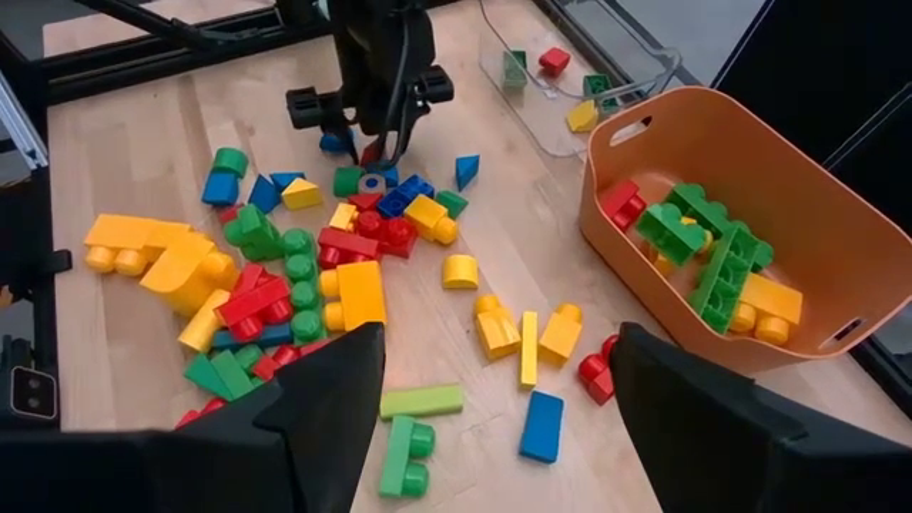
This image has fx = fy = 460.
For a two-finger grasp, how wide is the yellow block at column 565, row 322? 3.2cm
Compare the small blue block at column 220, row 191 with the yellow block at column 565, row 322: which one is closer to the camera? the yellow block
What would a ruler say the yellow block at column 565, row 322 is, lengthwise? 6.2cm
